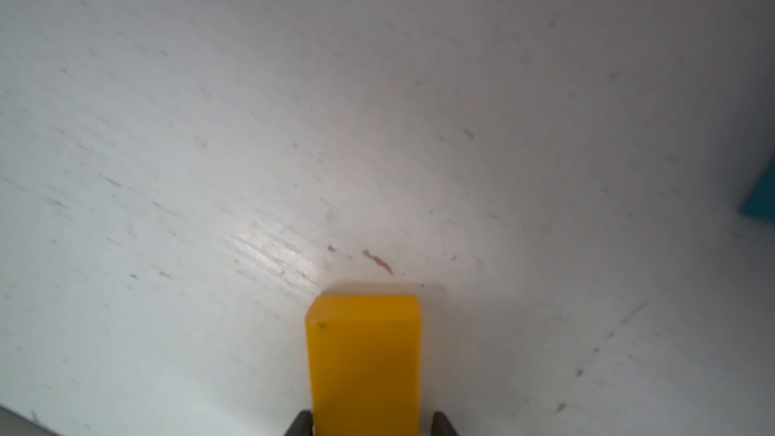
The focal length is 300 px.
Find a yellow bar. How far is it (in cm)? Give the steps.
Pixel: (364, 331)
Opposite edges: (313, 411), (419, 411)
Apparent size = 419 − 313 = 106 px
True size ≈ 2.7 cm
Depth = focal length × true size / apparent size = 300 × 2.7 / 106 = 7.6 cm
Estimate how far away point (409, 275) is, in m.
0.085
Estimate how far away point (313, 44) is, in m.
0.071
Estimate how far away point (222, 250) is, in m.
0.086
